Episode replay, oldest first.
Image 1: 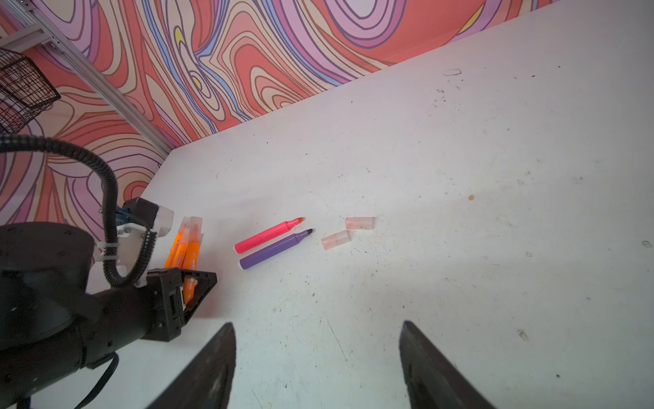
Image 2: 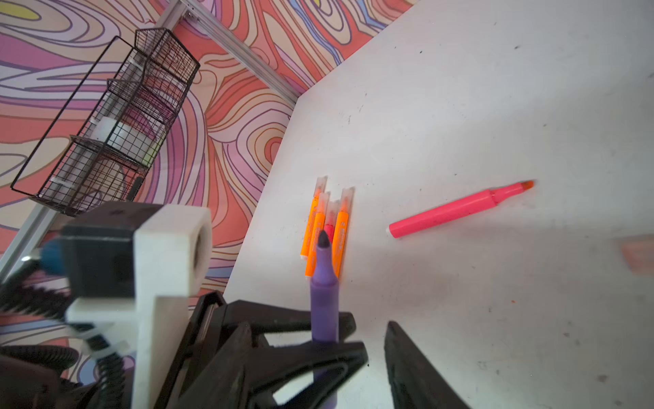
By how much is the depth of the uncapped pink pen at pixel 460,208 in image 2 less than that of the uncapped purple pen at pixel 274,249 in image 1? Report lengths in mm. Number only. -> 135
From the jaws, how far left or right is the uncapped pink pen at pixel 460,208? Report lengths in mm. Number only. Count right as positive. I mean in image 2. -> 131
